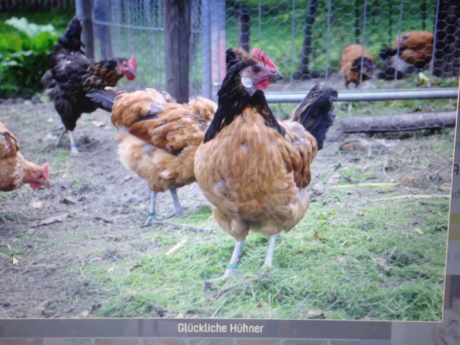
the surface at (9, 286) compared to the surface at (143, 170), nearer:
The surface at (9, 286).
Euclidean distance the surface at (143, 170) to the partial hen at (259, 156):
30.1 cm.
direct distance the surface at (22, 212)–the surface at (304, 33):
61.3 cm.
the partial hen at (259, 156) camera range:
113.7 cm.
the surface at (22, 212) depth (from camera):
118.7 cm.
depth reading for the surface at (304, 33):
124.6 cm.
